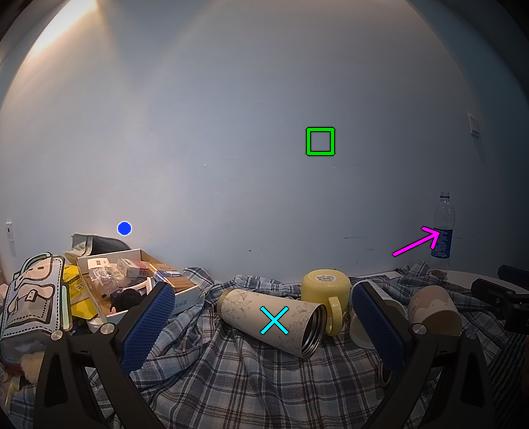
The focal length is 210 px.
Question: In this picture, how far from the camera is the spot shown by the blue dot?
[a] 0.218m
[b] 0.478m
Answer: [b]

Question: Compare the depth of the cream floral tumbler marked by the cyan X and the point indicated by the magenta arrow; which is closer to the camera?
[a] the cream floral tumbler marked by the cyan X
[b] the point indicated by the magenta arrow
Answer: [a]

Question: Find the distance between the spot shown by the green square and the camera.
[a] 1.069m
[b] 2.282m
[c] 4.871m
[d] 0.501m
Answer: [d]

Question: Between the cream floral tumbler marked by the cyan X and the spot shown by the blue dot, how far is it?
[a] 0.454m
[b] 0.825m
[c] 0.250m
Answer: [a]

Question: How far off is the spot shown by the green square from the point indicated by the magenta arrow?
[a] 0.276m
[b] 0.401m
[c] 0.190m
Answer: [b]

